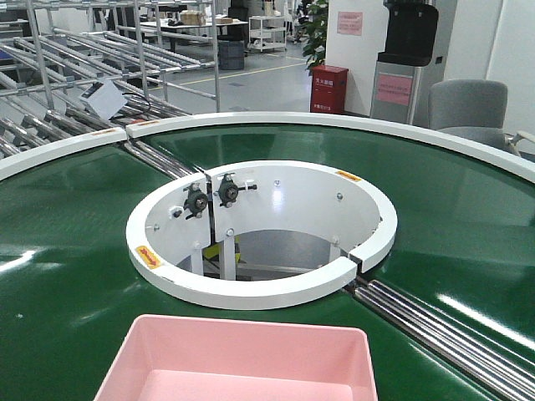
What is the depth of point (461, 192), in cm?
116.8
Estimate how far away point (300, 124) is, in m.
1.70
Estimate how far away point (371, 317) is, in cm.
73.4
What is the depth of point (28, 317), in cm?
73.0
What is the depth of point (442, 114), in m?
2.18
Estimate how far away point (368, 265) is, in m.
0.82
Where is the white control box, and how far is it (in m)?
(104, 97), 1.913 m
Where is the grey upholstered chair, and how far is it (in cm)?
(474, 109), 218.3 cm
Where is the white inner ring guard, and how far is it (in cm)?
(342, 209), 119.1 cm
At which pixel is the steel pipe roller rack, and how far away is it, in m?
(46, 62), 2.029 m
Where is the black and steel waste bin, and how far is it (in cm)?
(402, 80), 318.2 cm
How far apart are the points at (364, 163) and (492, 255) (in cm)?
52.0
